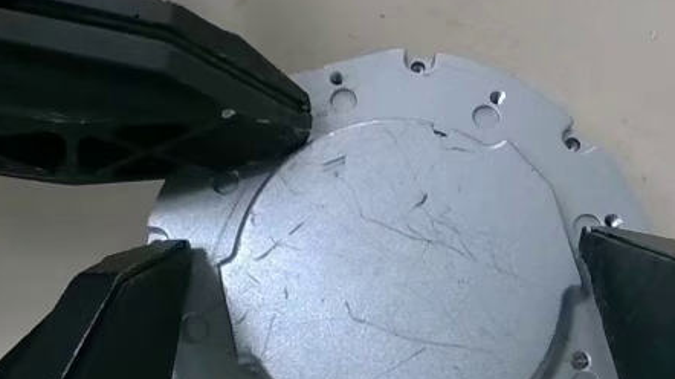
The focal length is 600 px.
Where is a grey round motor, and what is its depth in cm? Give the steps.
Pixel: (393, 369)
Edge pixels: (190, 299), (593, 304)
Span in the image = √((593 - 190)² + (304 - 299)²) = 403 px
Actual span ≈ 6.5 cm
Depth = focal length × actual span / span in the image = 600 × 6.5 / 403 = 9.7 cm
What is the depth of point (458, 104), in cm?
10.5
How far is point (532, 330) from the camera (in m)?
0.094
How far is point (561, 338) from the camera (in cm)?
9.4
